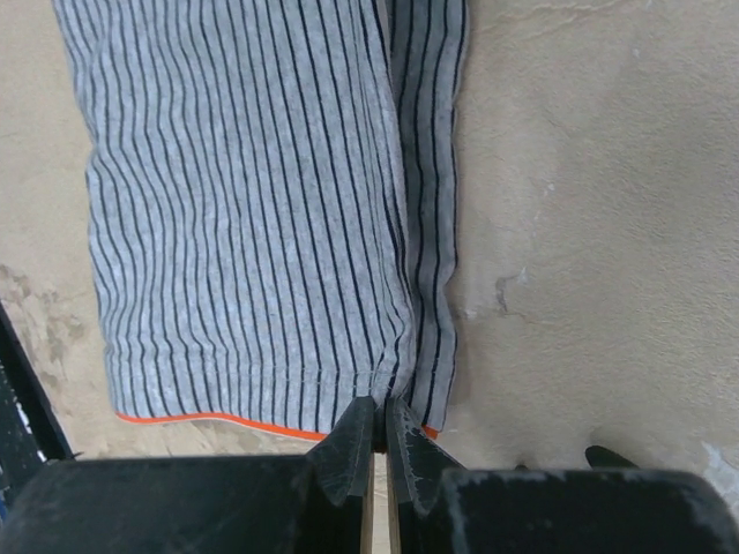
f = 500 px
1. Am I right that pixel (516, 27) is closer to the camera than pixel (152, 405), or not? Write 1 for yes and 0 for no.
1
2. i need the depth for pixel (552, 115)
Report lengths in cm.
14.4 cm
3. Tell which is farther away: pixel (467, 61) or pixel (331, 464).
pixel (467, 61)
4. Guess how far pixel (517, 275) is from the lens. Report lengths in cm.
15.5 cm
5. What is the distance between pixel (517, 275) and pixel (552, 115), measured point to point? Report lengths in cm.
4.8 cm
6. What's the camera's distance to pixel (517, 419)? Report lengths in cm.
16.2 cm
